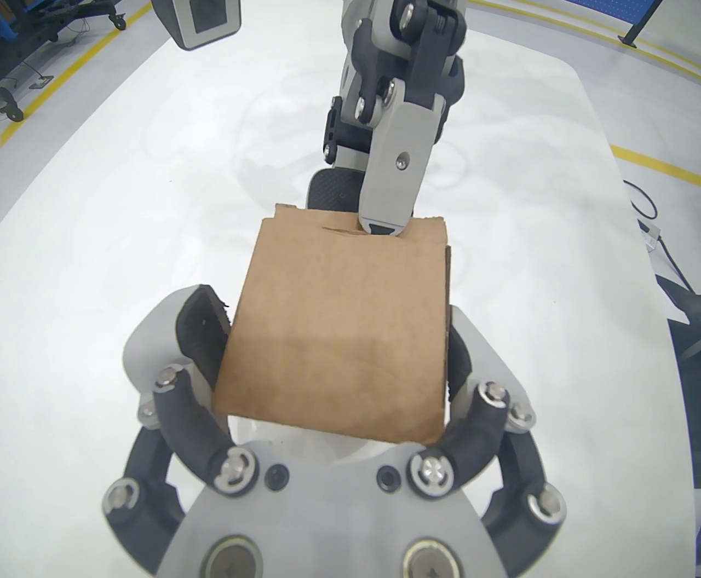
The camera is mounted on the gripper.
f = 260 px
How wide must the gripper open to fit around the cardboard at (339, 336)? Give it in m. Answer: 0.083
